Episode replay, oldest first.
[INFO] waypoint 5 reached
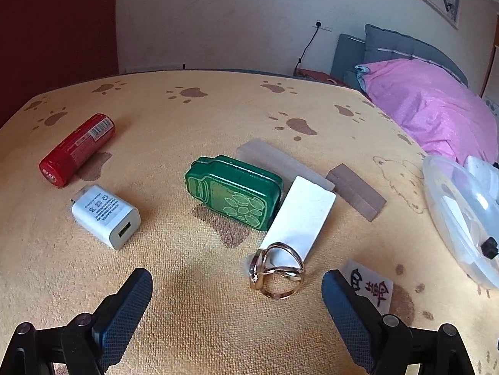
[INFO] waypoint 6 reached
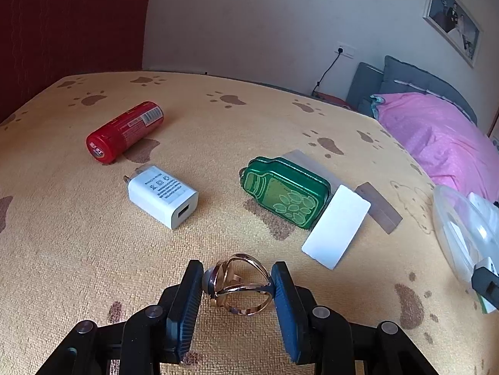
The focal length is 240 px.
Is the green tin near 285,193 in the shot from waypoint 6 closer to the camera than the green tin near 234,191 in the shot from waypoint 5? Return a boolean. false
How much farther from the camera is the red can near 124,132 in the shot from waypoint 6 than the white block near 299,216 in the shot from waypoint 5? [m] 0.044 metres
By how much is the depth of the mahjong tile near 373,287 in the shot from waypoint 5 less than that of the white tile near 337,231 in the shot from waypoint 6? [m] 0.040 metres
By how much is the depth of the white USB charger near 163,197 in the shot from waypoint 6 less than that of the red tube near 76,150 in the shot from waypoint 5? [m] 0.027 metres
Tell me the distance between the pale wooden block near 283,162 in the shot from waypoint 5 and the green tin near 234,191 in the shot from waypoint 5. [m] 0.077 metres
